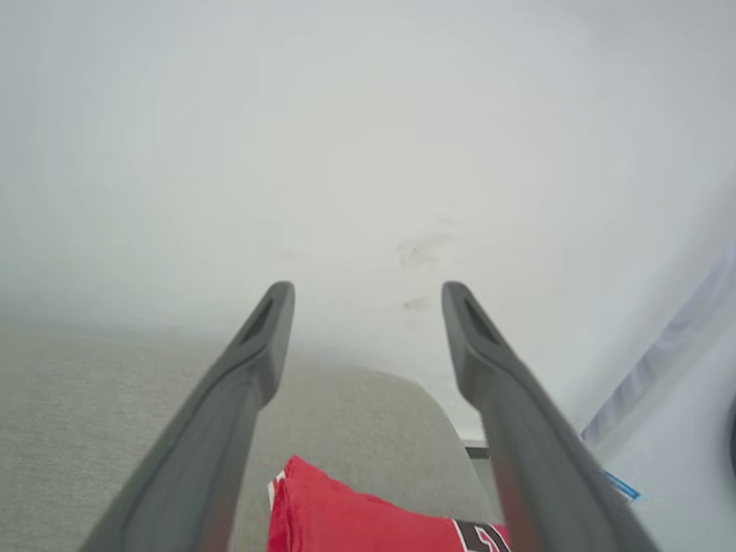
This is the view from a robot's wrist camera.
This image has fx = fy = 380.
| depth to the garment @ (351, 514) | 25.5 cm |
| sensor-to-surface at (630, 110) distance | 46.8 cm |
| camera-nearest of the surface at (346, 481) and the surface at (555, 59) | the surface at (346, 481) |
